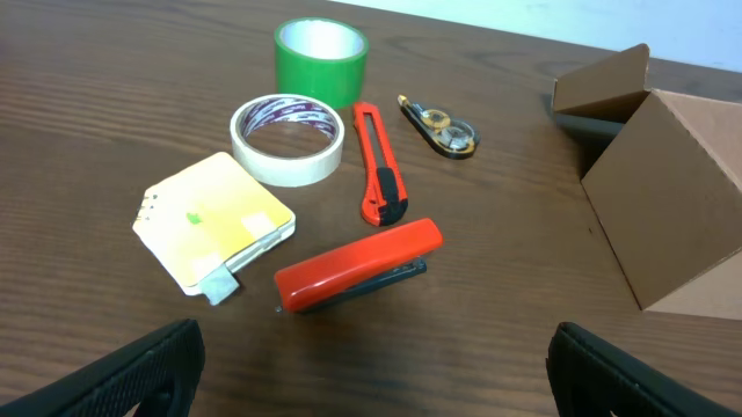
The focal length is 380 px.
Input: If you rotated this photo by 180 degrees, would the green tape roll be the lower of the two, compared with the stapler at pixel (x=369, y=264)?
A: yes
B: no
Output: A: yes
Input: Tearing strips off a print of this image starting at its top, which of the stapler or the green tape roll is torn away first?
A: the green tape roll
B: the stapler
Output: A: the green tape roll
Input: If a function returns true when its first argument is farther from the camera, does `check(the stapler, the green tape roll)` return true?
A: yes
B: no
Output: B: no
